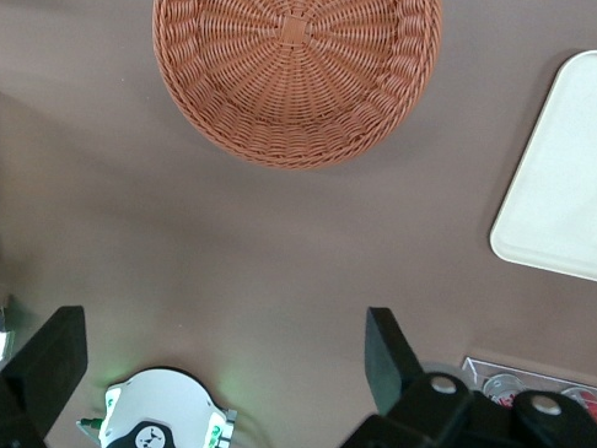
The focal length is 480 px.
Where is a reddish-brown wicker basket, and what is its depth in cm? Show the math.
Pixel: (299, 11)
Edge pixels: (154, 19), (440, 19)
Size in the image = 440 - 154 = 286 px
Physical size ≈ 28.8 cm
Distance from the camera = focal length · physical size / size in the image = 480 · 28.8 / 286 = 48.3 cm
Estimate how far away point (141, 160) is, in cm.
60.0
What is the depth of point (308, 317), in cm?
65.6
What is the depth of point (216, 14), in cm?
52.8
